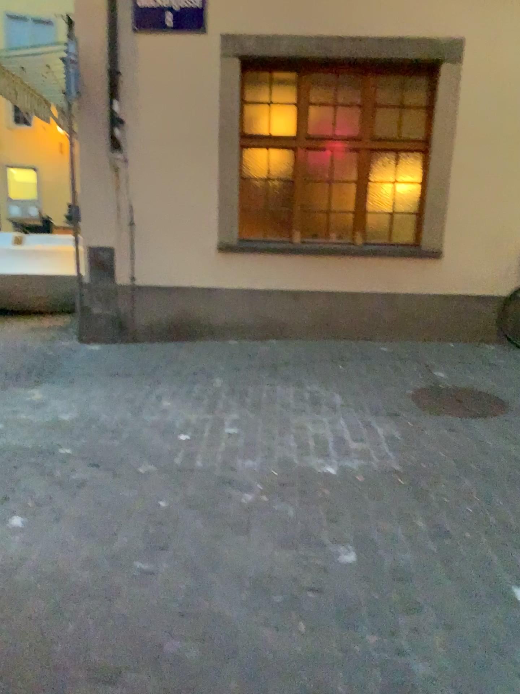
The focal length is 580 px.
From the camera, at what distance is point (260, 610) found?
204 cm

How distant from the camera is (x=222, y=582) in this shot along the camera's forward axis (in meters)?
2.18

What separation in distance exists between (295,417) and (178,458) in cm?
108

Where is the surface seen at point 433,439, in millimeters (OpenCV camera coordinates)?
(1137, 650, 3758)

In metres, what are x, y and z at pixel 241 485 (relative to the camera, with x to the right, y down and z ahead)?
(-0.09, 0.77, 3.03)

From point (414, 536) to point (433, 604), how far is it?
48 centimetres

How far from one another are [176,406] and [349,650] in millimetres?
2806

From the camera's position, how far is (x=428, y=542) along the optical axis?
2496 millimetres

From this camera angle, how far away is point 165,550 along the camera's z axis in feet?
7.89

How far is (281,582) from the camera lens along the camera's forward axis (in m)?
2.19

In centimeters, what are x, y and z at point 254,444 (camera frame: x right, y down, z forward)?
(-3, 66, 364)

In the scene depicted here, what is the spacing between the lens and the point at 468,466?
332 cm

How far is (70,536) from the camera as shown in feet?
8.25

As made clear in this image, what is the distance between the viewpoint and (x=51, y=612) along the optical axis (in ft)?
6.59

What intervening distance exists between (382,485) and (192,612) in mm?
1375

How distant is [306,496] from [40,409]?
2.37 m

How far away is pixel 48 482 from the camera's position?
122 inches
